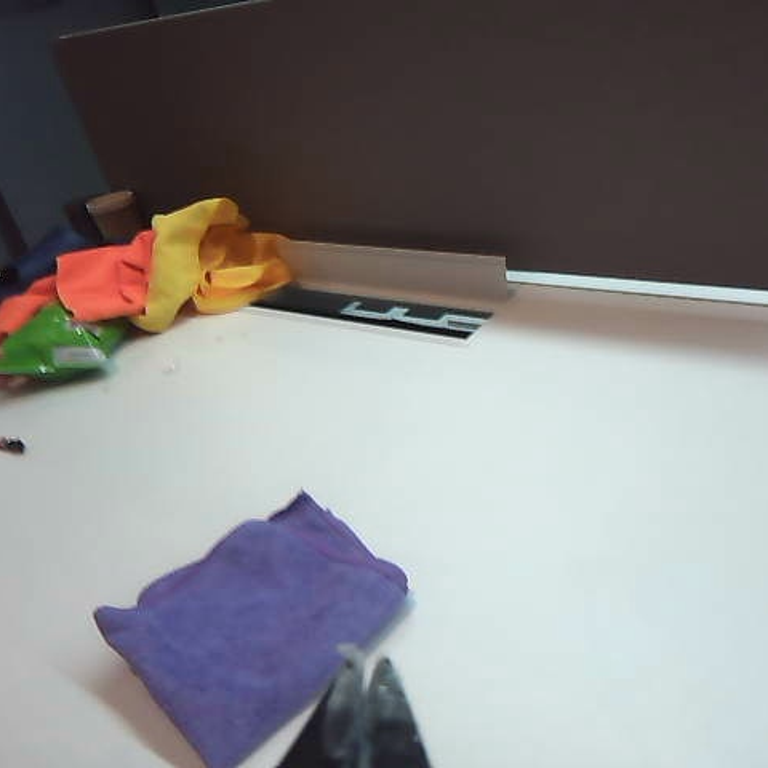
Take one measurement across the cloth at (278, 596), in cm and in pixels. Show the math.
Real size ≈ 16.6 cm
Endpoints: (153, 698), (355, 535)
Size in the image = √((355 - 153)² + (698 - 535)²) = 260 px
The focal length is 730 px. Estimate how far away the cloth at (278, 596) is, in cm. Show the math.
Distance = focal length · real size / size in the image = 730 · 16.6 / 260 = 46.6 cm
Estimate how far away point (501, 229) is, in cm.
81.1
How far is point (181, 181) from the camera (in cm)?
105.6
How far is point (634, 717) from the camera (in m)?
0.38
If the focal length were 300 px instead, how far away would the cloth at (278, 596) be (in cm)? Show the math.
Distance = focal length · real size / size in the image = 300 · 16.6 / 260 = 19.2 cm
